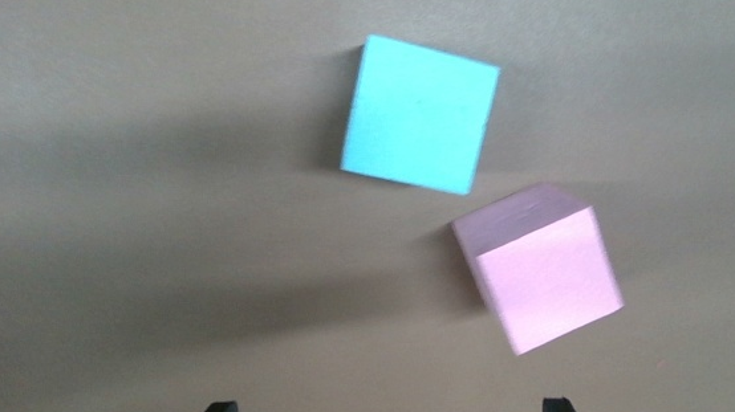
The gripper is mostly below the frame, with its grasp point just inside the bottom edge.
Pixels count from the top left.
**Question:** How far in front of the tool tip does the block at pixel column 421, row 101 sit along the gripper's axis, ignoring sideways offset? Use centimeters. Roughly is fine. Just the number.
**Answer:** 7

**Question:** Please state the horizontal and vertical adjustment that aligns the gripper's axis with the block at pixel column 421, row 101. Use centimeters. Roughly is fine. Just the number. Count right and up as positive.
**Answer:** 1, 10

